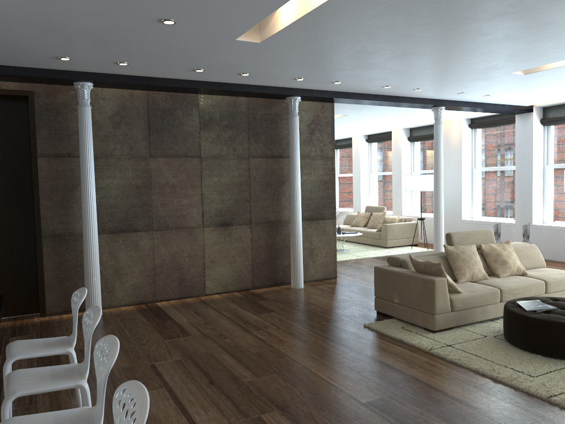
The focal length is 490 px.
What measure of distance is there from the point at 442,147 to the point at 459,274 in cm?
359

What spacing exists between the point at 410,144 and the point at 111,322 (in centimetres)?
967

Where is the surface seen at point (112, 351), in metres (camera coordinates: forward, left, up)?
(2.39, 0.83, -0.68)

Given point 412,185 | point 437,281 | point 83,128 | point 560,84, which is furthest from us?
point 412,185

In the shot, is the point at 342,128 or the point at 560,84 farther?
the point at 342,128

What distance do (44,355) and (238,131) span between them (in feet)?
14.7

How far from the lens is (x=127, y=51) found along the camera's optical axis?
16.5 ft

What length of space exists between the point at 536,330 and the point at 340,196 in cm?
1207

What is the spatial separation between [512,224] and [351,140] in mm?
6471

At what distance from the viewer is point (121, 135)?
255 inches

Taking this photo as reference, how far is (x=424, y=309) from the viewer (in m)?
5.17

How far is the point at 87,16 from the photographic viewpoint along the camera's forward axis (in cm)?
397

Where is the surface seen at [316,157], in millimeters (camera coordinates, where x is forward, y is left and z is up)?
(7882, -547, 875)

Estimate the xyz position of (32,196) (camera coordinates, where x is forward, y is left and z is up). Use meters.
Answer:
(6.24, 3.19, 0.20)

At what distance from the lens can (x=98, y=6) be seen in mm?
3758

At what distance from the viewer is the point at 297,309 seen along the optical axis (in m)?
6.22

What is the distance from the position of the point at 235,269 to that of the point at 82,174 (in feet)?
8.35

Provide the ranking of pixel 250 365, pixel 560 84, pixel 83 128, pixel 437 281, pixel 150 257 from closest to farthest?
pixel 250 365 → pixel 437 281 → pixel 83 128 → pixel 150 257 → pixel 560 84

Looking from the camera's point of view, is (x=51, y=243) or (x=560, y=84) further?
(x=560, y=84)

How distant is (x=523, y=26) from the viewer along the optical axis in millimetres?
4502

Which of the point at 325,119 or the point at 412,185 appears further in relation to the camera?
the point at 412,185

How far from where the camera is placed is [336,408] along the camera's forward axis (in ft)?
11.4

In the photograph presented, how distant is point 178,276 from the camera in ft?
22.7
